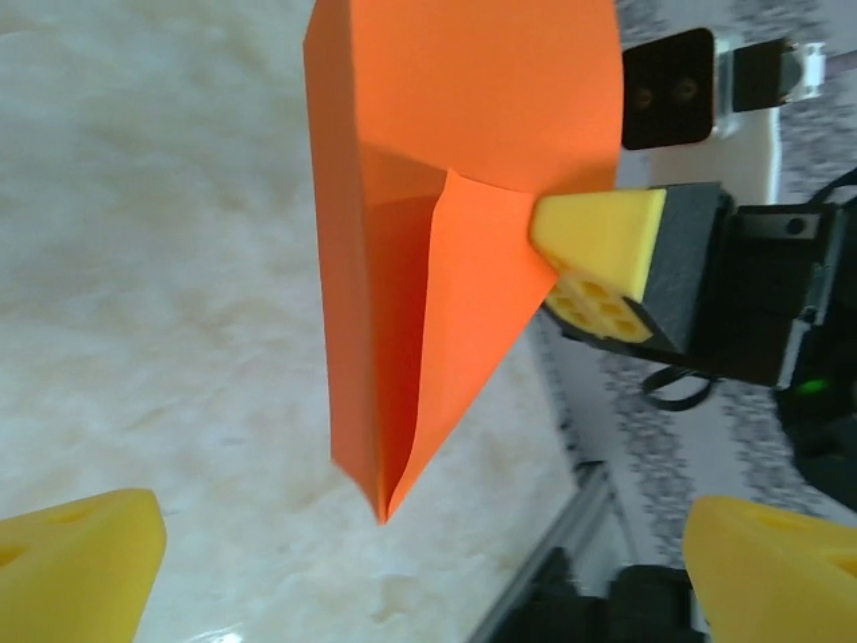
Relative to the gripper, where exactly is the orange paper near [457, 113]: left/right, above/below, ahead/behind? right: 0.8 cm / up: 6.2 cm / forward: 7.4 cm
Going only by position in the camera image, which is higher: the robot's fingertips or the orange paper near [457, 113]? the orange paper near [457, 113]
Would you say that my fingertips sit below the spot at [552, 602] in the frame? no
